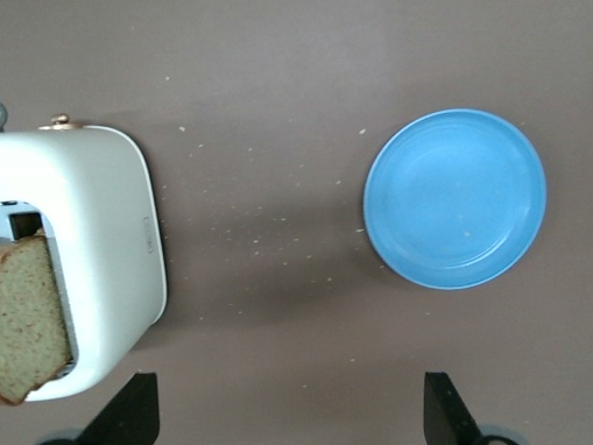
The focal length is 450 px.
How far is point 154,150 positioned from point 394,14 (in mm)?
297

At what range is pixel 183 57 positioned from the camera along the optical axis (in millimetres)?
480

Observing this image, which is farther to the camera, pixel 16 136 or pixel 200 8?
pixel 200 8

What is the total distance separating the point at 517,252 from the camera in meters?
0.491

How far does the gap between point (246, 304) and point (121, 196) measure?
0.197 meters

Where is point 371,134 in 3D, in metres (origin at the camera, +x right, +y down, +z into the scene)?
(0.082, -0.097, 0.490)

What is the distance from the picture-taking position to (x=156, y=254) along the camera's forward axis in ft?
1.636

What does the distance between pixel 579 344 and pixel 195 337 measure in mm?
469

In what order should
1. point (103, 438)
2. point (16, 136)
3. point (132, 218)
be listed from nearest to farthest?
point (103, 438), point (16, 136), point (132, 218)

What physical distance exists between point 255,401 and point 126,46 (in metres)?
0.438

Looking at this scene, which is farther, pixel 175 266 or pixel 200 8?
pixel 175 266

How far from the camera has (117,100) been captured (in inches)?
19.40

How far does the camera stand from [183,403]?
57.2 centimetres

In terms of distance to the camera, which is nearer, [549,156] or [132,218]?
[132,218]

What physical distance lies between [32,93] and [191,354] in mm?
343

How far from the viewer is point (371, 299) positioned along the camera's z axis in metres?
0.533

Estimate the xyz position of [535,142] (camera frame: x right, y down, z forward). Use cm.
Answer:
(26.6, -8.9, 48.6)

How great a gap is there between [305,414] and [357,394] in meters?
0.069

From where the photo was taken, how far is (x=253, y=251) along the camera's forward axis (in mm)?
525

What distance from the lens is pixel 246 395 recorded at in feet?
1.859

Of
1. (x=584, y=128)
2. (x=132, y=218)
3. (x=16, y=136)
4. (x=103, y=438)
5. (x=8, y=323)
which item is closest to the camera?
(x=103, y=438)

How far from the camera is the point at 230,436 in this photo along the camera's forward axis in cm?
58.1

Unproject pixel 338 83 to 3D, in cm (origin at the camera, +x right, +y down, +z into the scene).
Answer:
(4.5, -15.0, 48.0)
